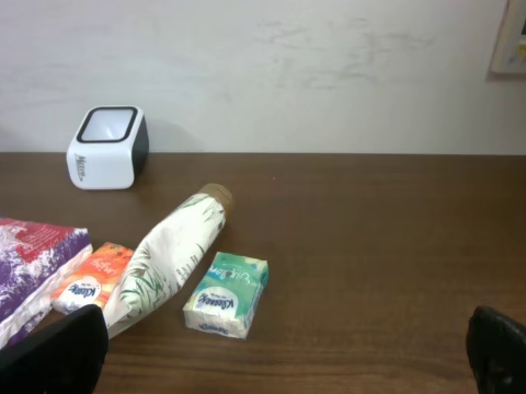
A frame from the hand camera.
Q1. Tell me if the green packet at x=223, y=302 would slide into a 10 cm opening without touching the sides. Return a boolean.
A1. True

